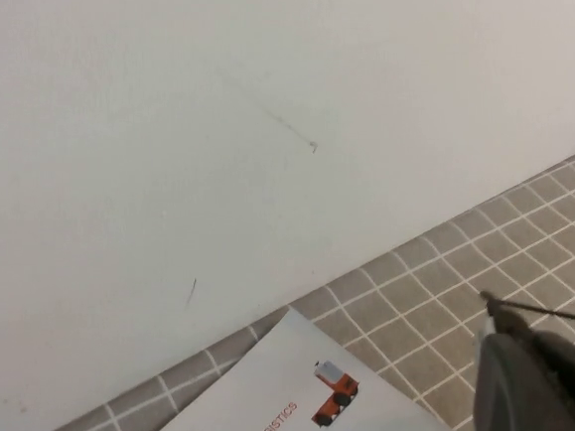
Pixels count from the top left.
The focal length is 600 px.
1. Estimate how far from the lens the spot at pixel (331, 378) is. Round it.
56 centimetres
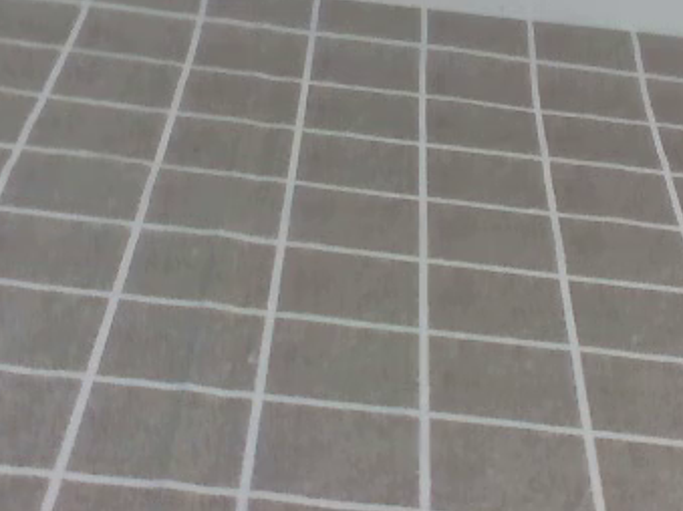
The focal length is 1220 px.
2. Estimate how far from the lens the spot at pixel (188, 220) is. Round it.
41 centimetres
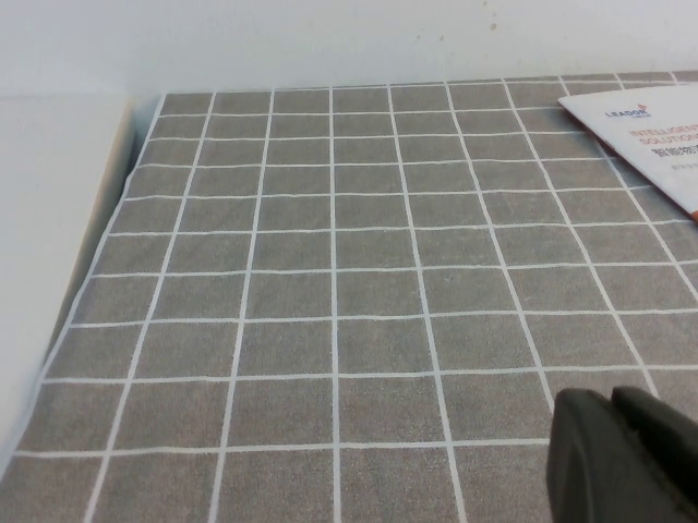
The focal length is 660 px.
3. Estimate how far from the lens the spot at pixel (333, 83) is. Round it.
58 centimetres
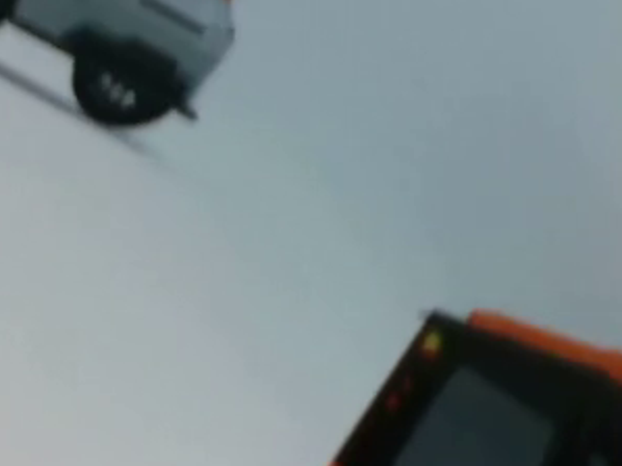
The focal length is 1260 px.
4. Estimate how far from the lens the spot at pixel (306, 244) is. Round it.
16 centimetres
